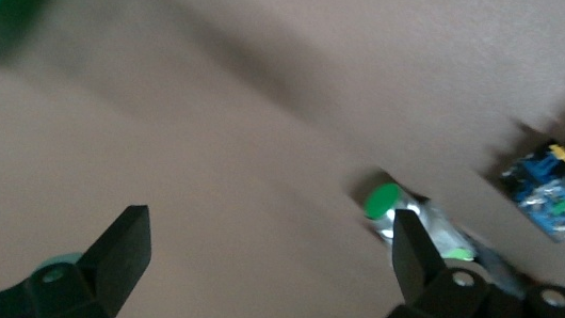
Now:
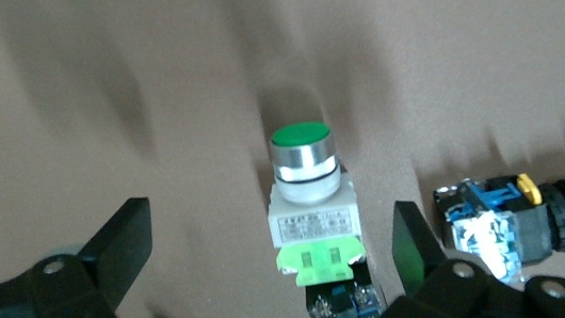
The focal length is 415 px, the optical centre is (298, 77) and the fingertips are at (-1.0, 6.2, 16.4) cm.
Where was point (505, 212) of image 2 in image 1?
[554, 182]
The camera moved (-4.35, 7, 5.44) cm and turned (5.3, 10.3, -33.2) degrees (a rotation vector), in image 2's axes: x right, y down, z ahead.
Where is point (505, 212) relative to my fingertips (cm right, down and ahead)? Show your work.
Same point in image 1: (554, 182)
Lens distortion: small
Corrected for the turn = (554, 182) rotated by (-5.3, -10.3, 33.2) degrees = (369, 313)
Shift in x = 369 - 505 = -136 px
Pixels from centre = 369 - 298 = 71 px
Depth = (focal length * move right - pixels from centre * move ahead) / shift = (415 * (-4.35) - 71 * 5.44) / (-136) = (-1805.25 - 386.24) / (-136) = -2191.49 / (-136) = 16.1 cm
Right of the camera ≈ 8.1 cm
Down from the camera ≈ 5.4 cm
Offset = (right, down, depth) - fingertips = (8.1, 5.4, 16.1) - (-1.0, 6.2, 16.4) = (9.1, -0.8, -0.3) cm
Between the fingers? no
